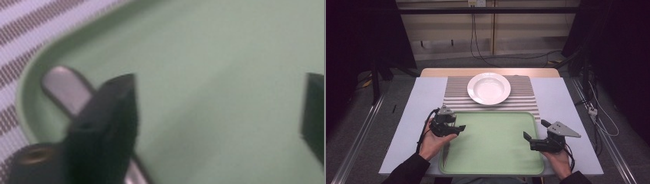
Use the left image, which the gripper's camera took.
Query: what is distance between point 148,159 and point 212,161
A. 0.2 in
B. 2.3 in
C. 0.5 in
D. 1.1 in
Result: D
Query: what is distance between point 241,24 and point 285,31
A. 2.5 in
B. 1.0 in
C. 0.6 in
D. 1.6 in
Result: B
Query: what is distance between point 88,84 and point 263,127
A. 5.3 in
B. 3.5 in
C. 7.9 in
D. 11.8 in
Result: B
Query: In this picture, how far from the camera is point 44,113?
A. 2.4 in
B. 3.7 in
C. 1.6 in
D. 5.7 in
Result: D
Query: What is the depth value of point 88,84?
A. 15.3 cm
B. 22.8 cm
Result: A
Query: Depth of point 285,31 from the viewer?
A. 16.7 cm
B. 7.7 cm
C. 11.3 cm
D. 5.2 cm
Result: A
